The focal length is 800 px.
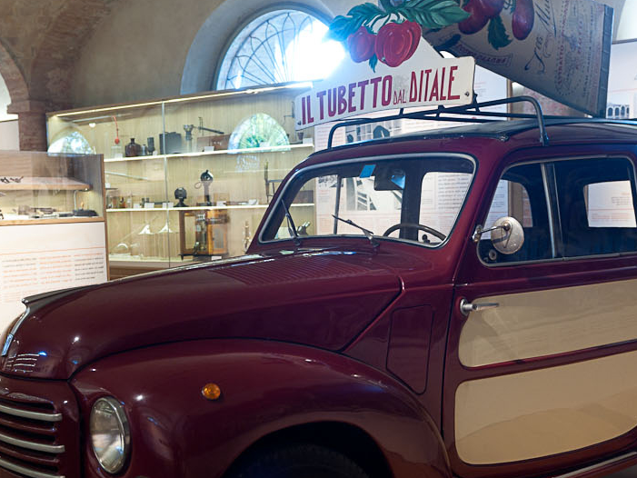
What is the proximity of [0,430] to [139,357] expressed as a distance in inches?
22.0

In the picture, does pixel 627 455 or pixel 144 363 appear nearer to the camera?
pixel 144 363

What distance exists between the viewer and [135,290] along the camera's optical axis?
2.48m

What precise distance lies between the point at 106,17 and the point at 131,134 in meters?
2.37

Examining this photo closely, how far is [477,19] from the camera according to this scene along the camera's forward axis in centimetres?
327

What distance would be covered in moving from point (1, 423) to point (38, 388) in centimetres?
22

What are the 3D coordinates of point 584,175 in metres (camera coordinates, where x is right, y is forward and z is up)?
(1.11, 3.41, 0.26)

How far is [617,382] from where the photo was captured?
317 centimetres

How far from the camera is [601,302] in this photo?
3124 mm

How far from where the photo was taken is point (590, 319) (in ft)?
10.1

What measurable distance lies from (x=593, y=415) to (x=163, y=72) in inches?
379

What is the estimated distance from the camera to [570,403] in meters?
3.01

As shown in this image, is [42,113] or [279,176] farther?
[42,113]

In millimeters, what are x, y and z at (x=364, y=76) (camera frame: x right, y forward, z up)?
(274, 4858, 966)

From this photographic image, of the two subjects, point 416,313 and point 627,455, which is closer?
point 416,313

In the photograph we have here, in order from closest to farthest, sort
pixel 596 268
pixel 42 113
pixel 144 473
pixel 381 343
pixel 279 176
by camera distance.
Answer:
pixel 144 473 → pixel 381 343 → pixel 596 268 → pixel 279 176 → pixel 42 113

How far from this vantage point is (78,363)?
7.18 feet

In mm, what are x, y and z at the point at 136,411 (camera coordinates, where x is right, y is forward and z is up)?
(-467, 2024, -443)

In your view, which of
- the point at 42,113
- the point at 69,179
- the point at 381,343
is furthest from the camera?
the point at 42,113

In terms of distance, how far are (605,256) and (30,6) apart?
1048cm

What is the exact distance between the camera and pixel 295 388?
2.19m

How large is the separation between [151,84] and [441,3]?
9152mm

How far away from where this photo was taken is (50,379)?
221 centimetres
